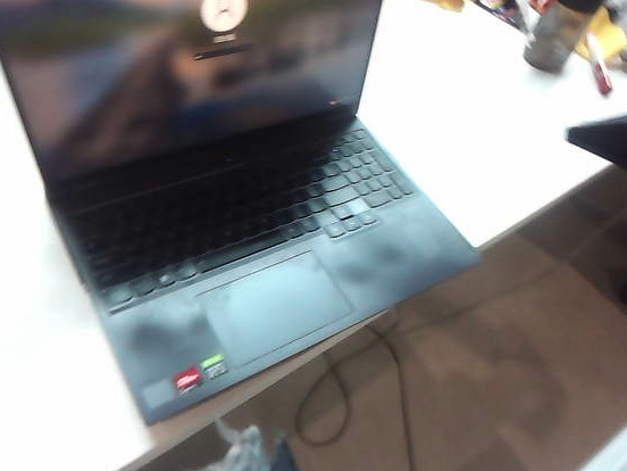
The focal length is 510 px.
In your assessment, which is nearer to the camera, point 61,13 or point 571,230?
point 61,13

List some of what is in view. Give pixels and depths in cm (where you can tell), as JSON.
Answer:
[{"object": "cable", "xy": [335, 394]}, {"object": "touchpad", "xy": [270, 307], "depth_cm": 45.2}]

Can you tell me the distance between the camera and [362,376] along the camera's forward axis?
50.50 inches

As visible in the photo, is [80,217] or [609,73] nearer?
[80,217]

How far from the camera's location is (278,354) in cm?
42.6

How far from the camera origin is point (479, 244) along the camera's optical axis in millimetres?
567

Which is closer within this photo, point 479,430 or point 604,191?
point 479,430

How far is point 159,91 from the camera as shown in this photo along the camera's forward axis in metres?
0.464

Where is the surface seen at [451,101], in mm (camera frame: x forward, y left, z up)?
(724, -193, 186)

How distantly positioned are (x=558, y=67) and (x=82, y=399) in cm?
79.9

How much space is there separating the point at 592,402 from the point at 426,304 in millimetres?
490

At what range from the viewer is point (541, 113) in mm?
743

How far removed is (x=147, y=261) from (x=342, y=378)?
90.1cm

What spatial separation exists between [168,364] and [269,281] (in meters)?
0.114

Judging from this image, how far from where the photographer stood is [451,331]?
1408 mm

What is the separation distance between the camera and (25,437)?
1.226 feet

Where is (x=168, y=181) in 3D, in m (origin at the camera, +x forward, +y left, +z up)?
(0.521, 0.146, 0.054)

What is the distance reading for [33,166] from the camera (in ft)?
1.749
